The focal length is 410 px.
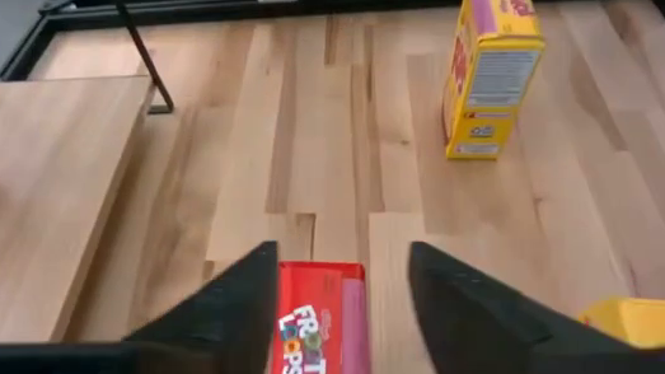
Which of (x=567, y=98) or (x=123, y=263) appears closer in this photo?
(x=123, y=263)

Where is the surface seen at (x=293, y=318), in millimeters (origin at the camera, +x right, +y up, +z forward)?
(-17, -54, 169)

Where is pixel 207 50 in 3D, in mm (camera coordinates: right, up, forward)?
(-147, 161, 476)

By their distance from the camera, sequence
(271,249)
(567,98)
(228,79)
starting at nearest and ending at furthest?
(271,249) < (567,98) < (228,79)

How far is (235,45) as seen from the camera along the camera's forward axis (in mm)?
480

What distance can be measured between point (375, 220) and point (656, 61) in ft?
1.081

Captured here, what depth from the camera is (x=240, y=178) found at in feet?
1.208

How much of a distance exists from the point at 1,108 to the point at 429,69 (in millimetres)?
424

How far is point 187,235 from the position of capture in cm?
33.8

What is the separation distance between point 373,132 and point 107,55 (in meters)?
0.342

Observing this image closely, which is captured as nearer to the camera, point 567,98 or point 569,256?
point 569,256

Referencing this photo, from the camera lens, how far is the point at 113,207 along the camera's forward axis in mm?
356

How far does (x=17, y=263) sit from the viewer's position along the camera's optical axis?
28.1 cm

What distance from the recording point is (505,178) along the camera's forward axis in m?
0.353

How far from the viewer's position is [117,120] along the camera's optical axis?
0.357 meters

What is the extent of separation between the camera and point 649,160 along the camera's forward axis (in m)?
0.355

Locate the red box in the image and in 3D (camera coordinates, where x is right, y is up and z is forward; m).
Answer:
[319,335], at (-0.005, -0.060, 0.165)

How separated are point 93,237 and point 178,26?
0.322m

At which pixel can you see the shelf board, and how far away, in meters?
(26,220), 0.301 meters
